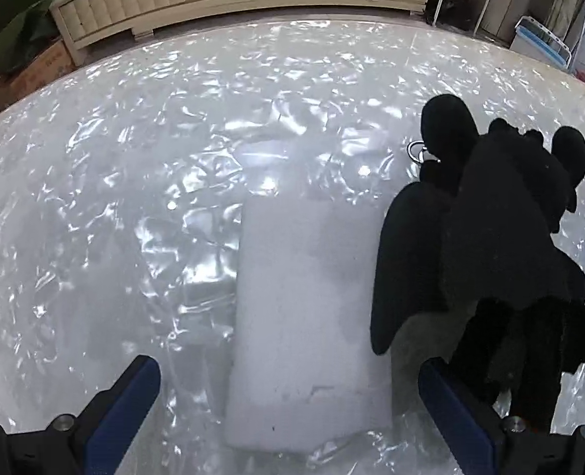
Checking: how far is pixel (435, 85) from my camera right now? The picture puts pixel (435, 85) at a depth of 0.195 m.
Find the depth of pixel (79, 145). From the viewpoint of this photo, pixel (79, 145) is 0.163 m away.
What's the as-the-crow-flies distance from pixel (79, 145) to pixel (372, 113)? As the crow flies, pixel (79, 145) to pixel (372, 113) is 0.192 m.
